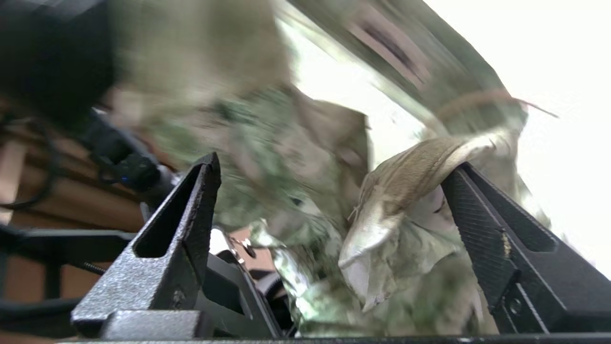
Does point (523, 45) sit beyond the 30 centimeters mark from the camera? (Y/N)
Y
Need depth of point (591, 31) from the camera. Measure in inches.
About 17.1 inches
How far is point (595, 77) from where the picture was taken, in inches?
About 16.0 inches
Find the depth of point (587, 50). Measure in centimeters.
About 42.6 centimeters
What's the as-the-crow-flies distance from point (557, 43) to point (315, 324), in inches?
About 21.5 inches
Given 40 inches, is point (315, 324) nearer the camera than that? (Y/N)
Y
